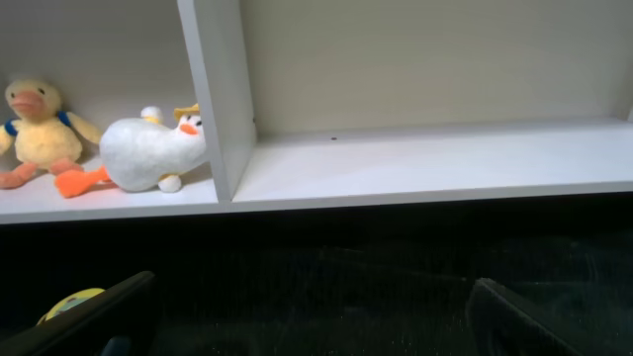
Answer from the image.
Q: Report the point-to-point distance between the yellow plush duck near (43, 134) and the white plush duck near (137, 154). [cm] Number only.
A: 16.5
